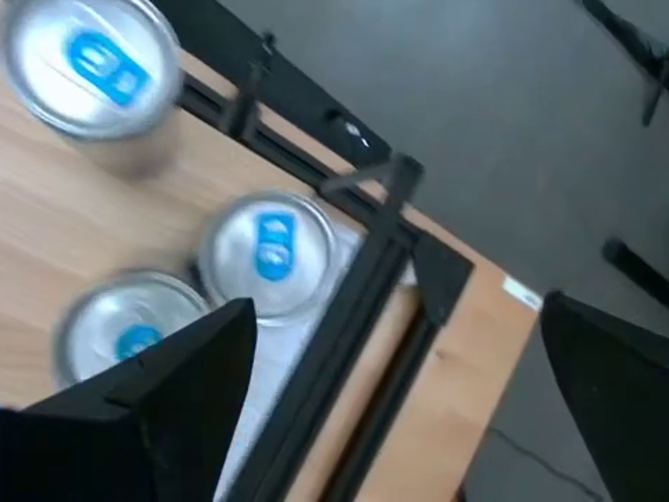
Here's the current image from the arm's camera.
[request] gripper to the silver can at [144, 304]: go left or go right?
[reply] left
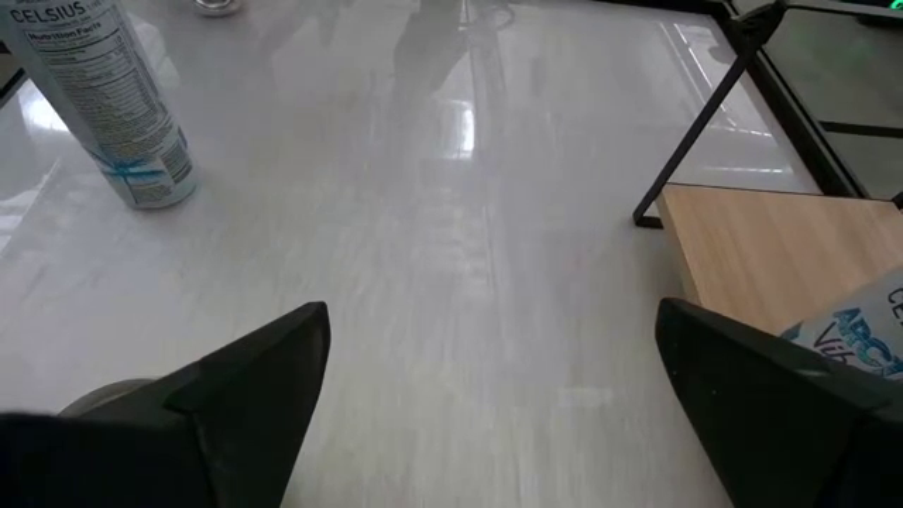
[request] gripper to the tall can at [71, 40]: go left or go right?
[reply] left
